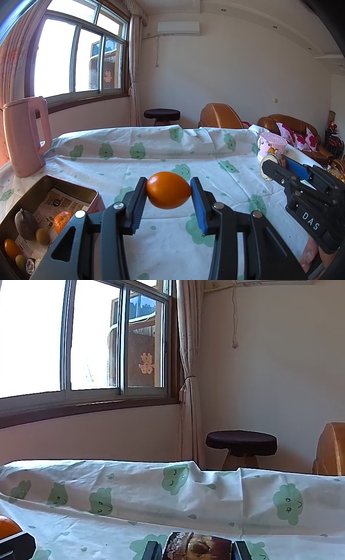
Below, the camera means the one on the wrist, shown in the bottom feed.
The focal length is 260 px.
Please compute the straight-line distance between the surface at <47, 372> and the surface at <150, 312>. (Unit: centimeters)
They're about 119.9 centimeters apart.
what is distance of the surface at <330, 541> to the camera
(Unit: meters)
Somewhere near 0.264 meters.
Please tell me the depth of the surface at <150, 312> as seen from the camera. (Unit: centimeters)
Depth: 226.2 centimeters.
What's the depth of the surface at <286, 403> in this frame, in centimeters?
Its depth is about 224.1 centimeters.
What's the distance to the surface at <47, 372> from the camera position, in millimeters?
Approximately 1439 millimeters.
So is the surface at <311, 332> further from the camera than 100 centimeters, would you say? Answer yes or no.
Yes
